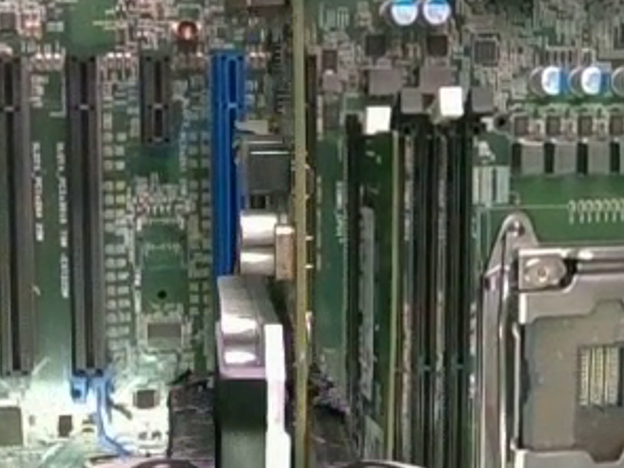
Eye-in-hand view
Input: The spot at pixel x=429, y=264 and the spot at pixel x=393, y=224: which is further from the camera?
Output: The spot at pixel x=429, y=264
Input: How far away from the viewer does the spot at pixel x=138, y=357 sit? [inches]
Output: 9.6in
Input: What's the range from the camera to the spot at pixel x=443, y=133? [inches]
Output: 9.5in
Input: does the spot at pixel x=95, y=110 sit further than 4in away from the lens
Output: Yes
Input: Guess how far the spot at pixel x=24, y=184 is from the lens. [inches]
Output: 8.9in
Input: Report the depth value at the spot at pixel x=32, y=302. [inches]
Output: 9.2in
